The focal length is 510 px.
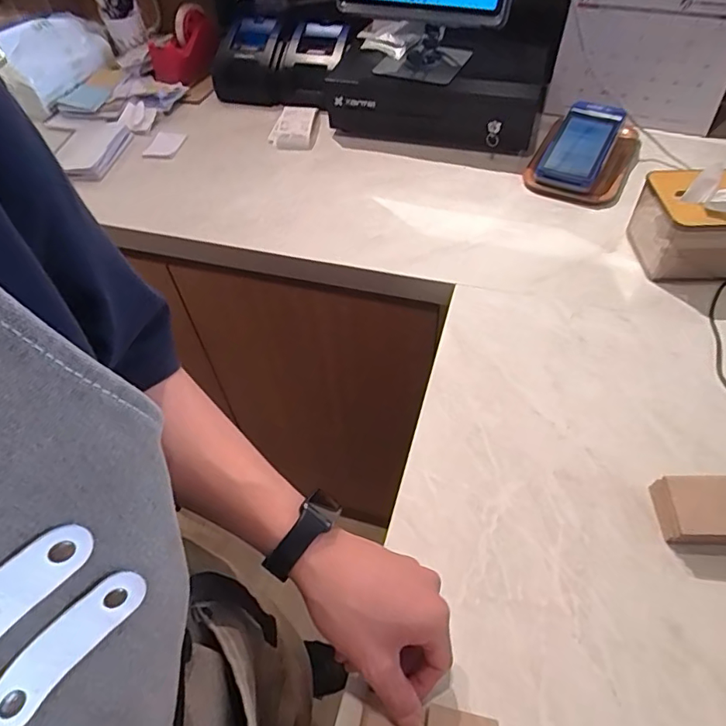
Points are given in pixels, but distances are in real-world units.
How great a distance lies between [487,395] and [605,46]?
0.628m

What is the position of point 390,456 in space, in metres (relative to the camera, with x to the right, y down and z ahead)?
(0.043, 0.145, 0.789)

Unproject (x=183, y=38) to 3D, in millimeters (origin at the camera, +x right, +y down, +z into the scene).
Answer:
(-353, -638, 1002)

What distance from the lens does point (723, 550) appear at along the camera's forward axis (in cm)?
42.8

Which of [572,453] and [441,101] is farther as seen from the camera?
[441,101]

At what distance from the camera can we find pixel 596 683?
14.67 inches

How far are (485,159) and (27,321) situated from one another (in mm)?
793

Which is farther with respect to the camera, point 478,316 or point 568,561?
point 478,316

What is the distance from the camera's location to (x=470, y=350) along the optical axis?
1.889ft

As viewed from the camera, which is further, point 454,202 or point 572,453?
point 454,202

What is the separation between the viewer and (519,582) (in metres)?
0.418

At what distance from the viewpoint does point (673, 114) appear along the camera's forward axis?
0.835m

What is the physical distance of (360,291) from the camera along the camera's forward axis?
0.706 metres

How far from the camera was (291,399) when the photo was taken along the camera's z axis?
2.710 ft

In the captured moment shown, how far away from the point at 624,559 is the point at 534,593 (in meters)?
0.083

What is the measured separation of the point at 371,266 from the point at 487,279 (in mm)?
149

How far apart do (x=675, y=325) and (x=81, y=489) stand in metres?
0.619

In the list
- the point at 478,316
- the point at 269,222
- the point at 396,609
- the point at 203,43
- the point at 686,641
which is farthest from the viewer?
the point at 203,43

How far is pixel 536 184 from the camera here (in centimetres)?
76.5

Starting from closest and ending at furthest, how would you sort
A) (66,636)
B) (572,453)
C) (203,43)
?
(66,636)
(572,453)
(203,43)

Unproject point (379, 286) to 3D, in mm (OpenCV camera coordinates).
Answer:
(22, -103, 685)

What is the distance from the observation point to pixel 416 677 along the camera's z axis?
1.189ft

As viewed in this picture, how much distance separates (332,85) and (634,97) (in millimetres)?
518
